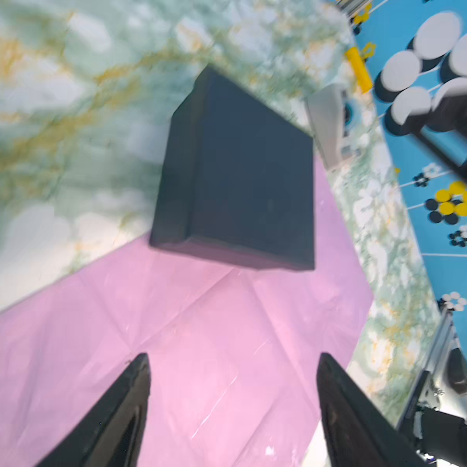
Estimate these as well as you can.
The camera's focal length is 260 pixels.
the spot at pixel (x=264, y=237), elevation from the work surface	0.07 m
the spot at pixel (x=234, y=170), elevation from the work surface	0.07 m
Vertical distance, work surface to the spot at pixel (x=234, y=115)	0.07 m
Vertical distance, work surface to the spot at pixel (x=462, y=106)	0.20 m
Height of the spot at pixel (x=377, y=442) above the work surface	0.19 m
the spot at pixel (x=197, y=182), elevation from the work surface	0.07 m
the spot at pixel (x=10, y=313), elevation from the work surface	0.00 m
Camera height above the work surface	0.22 m
